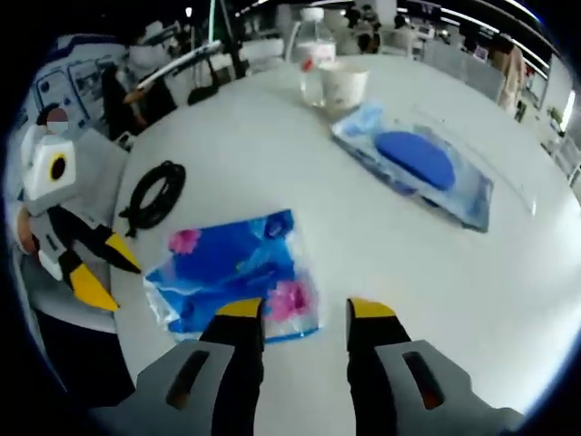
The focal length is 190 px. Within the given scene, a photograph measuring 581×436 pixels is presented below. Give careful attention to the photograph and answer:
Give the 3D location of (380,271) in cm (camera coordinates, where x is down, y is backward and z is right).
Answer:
(4.7, -14.0, 6.3)

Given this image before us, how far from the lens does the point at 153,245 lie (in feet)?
0.568

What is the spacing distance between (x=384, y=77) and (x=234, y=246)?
0.533 meters

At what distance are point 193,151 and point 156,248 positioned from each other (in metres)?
0.167

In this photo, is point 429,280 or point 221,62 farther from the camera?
point 221,62

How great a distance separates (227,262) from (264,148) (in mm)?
155

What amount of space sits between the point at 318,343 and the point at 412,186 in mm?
167

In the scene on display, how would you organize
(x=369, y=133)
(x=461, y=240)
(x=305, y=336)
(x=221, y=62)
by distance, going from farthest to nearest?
(x=221, y=62), (x=369, y=133), (x=461, y=240), (x=305, y=336)

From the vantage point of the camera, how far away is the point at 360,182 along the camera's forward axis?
0.192m

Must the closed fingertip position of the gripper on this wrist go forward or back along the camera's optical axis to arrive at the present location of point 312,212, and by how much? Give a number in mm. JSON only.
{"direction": "forward", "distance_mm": 50}

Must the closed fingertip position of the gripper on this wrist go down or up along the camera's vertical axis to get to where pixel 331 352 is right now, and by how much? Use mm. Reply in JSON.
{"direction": "down", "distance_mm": 45}

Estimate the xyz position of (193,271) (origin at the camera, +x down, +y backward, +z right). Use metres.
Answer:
(0.049, -0.136, -0.089)

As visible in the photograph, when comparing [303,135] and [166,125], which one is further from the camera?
[166,125]

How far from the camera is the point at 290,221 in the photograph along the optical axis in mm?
164

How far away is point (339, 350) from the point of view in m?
0.110

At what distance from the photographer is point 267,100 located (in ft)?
1.092

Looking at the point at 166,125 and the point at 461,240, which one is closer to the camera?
the point at 461,240

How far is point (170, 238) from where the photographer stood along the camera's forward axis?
177mm

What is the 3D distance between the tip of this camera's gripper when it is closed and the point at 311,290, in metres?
0.012

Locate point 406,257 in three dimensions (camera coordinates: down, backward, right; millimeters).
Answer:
(38, -143, 89)

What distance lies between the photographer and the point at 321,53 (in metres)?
0.211

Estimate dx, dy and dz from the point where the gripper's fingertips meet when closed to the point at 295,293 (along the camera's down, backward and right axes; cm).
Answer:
(0.3, -0.2, -1.6)

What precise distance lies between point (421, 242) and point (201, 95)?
22.57 inches

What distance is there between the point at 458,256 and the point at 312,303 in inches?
5.61

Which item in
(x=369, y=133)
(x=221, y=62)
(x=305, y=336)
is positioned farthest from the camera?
(x=221, y=62)

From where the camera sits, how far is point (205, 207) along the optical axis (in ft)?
0.639

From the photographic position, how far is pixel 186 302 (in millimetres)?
127
